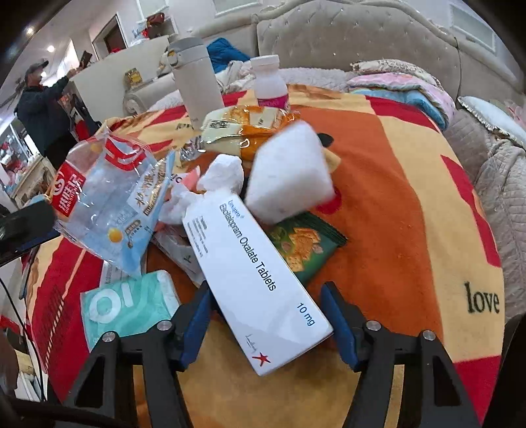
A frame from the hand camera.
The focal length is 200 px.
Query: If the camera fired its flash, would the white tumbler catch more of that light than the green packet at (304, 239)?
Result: no
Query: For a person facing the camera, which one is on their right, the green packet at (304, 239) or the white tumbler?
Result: the white tumbler
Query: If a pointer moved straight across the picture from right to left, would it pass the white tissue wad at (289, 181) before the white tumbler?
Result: yes
